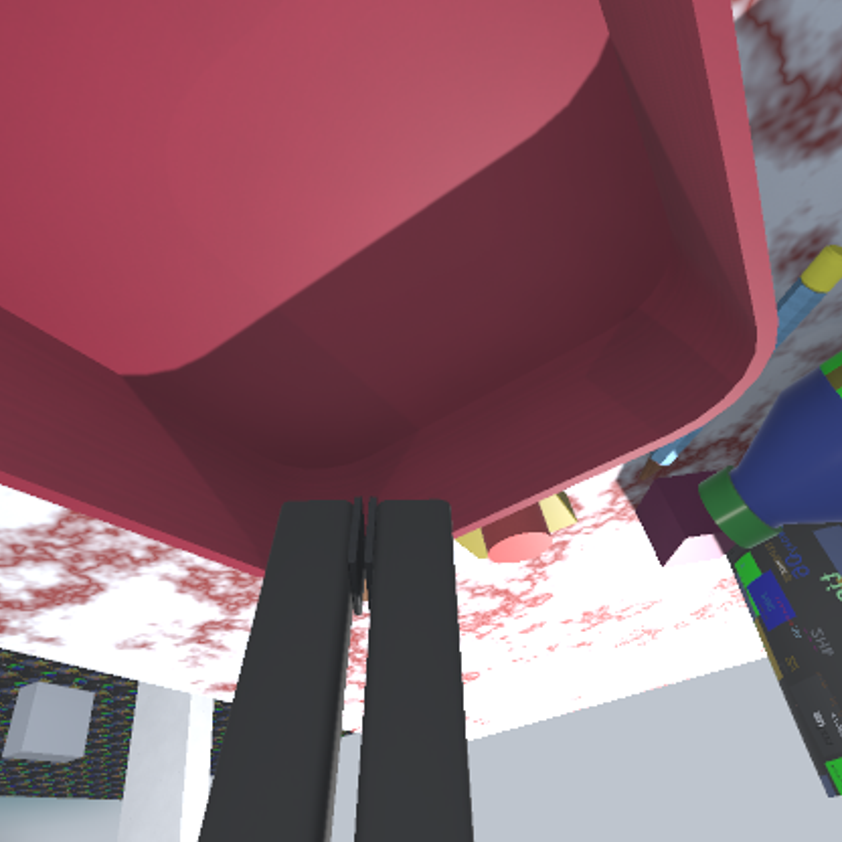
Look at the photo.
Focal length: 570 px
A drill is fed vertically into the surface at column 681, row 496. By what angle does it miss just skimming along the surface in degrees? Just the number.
0
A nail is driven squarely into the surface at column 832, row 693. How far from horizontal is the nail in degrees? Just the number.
6
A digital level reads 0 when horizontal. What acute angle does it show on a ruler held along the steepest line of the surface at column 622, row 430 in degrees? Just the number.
90
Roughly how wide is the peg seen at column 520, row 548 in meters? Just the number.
0.024
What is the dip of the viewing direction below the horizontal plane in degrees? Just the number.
37
